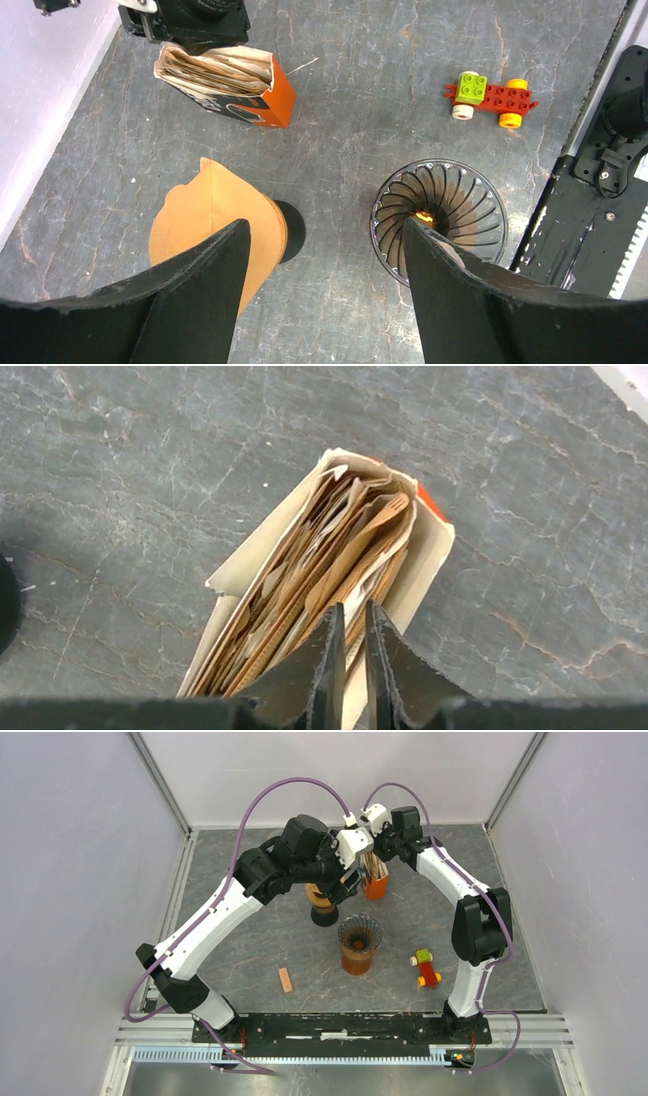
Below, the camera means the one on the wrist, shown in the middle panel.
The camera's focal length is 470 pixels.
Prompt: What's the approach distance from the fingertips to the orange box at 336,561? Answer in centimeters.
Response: The gripper's remaining advance to be level with the orange box at 336,561 is 2.7cm.

